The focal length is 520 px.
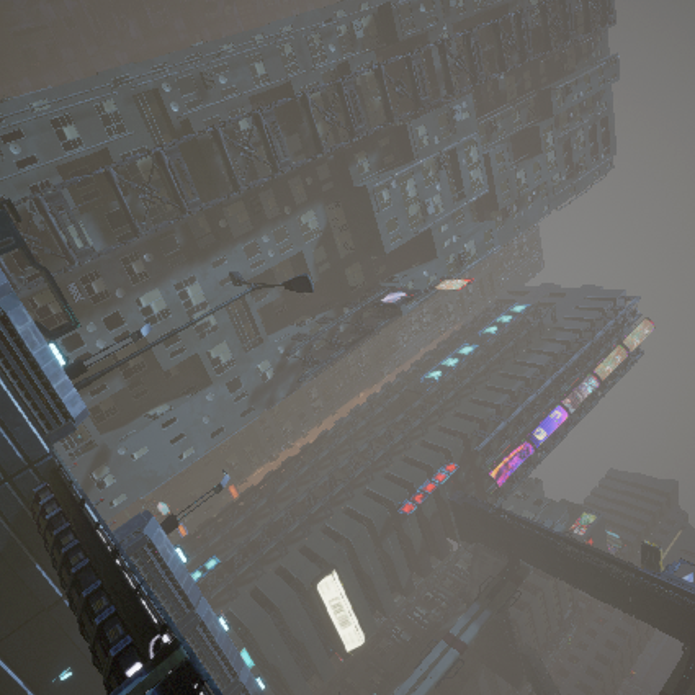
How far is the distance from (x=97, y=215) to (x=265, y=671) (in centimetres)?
4137

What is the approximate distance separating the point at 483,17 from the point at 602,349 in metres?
41.3

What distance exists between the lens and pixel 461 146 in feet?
165

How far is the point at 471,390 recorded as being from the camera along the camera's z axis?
64.4 meters

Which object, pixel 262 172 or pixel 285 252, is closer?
pixel 262 172

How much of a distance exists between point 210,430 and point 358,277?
1937 centimetres

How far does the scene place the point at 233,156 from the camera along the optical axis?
37.4 meters

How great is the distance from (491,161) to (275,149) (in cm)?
2670

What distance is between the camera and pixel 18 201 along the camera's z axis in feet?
92.3

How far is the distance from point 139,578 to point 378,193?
38076 millimetres

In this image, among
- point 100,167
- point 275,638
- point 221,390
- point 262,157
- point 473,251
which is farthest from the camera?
point 473,251

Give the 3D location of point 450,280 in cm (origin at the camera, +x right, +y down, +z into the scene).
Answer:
(961, -627, 5155)

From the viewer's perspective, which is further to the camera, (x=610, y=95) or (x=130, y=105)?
(x=610, y=95)

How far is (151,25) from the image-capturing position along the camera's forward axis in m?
63.6

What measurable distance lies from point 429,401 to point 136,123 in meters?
45.6

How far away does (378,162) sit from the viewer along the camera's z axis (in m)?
46.2

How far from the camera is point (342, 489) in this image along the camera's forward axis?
55.6m

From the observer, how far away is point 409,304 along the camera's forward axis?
1931 inches

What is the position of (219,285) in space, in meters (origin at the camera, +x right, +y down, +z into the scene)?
(-9.86, -4.68, 39.57)

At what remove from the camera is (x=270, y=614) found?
149 ft

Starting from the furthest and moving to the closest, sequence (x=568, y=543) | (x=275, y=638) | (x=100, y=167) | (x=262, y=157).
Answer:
(x=568, y=543) → (x=275, y=638) → (x=262, y=157) → (x=100, y=167)

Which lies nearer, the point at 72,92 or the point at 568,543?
the point at 72,92

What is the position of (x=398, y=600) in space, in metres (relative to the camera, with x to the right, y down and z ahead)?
(6.44, 33.30, 67.70)
